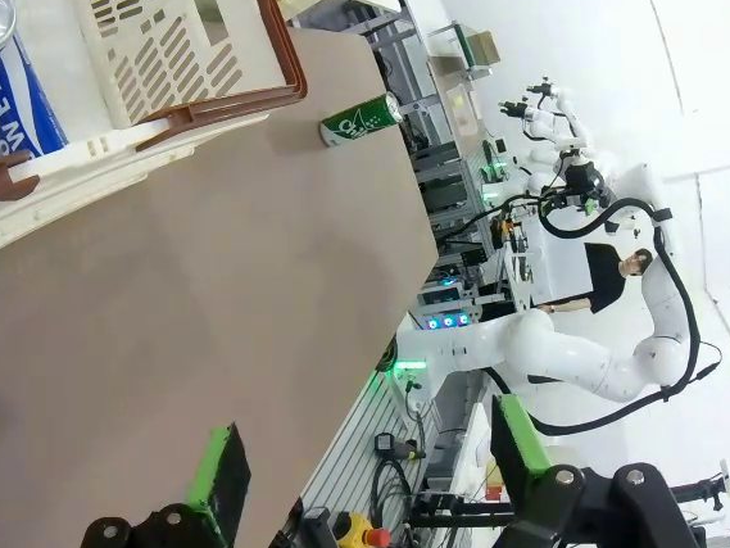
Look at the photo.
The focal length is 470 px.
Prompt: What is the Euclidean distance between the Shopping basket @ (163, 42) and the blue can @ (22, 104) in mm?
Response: Around 132 millimeters.

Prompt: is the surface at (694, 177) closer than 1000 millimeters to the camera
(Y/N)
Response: N

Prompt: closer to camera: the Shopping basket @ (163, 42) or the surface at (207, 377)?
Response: The Shopping basket @ (163, 42) is closer to the camera.

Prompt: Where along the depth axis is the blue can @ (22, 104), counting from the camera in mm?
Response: The depth is 260 millimeters.

